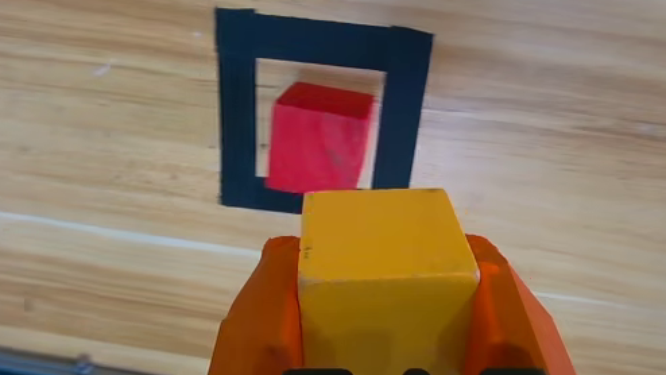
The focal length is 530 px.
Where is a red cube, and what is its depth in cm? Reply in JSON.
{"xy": [318, 136], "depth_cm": 22.6}
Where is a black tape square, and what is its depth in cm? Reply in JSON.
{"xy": [237, 108], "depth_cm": 26.7}
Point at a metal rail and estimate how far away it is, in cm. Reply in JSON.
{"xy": [49, 368], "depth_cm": 36.2}
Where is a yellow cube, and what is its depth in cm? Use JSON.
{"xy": [384, 270], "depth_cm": 11.6}
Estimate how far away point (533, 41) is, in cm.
23.5
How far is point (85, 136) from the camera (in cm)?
28.5
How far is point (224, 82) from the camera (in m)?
0.262
